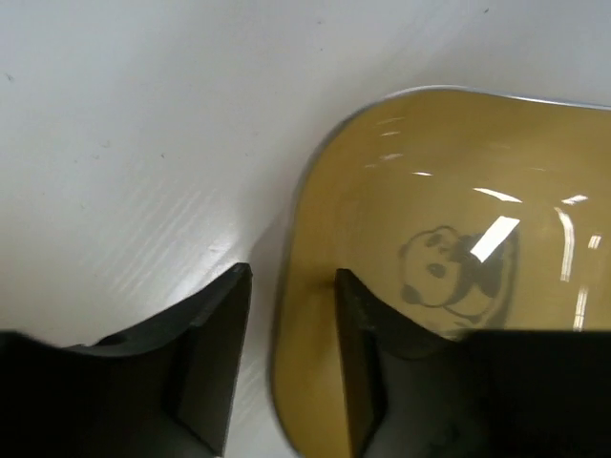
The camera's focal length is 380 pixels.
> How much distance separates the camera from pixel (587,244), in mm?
148 mm.
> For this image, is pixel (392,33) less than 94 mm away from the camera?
Nope.
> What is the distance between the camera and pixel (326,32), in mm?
148 mm.
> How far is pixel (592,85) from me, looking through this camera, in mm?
149 mm.
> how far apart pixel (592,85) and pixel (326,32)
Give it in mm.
109 mm.
